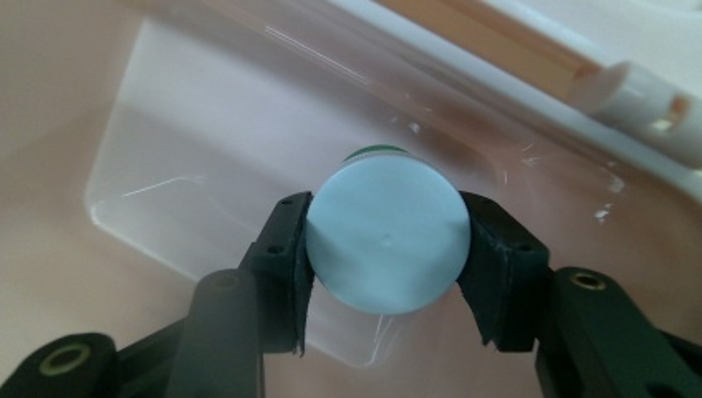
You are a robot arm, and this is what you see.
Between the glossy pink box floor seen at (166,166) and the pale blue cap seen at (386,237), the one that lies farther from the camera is the glossy pink box floor.
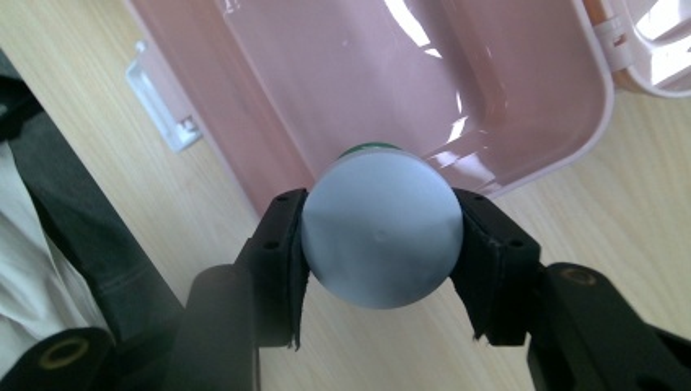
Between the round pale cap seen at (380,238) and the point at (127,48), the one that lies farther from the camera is the point at (127,48).
